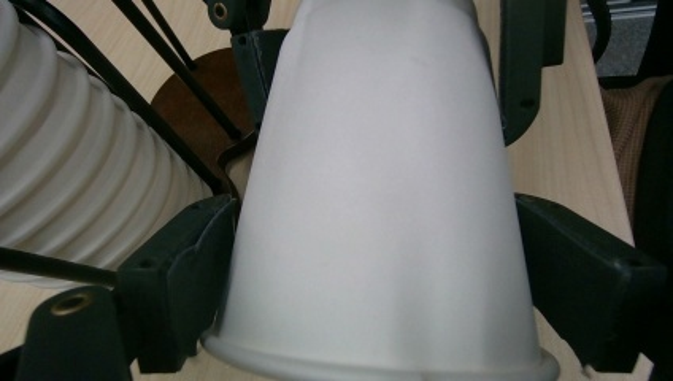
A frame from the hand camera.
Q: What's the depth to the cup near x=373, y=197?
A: 2.4 inches.
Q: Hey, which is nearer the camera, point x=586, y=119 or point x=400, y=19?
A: Point x=400, y=19.
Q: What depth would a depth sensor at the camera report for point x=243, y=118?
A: 9.1 inches.
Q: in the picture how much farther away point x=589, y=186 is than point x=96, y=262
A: 1.5 inches.
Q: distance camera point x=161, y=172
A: 6.2 inches.
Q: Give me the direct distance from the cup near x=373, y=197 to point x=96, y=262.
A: 5.3 inches.
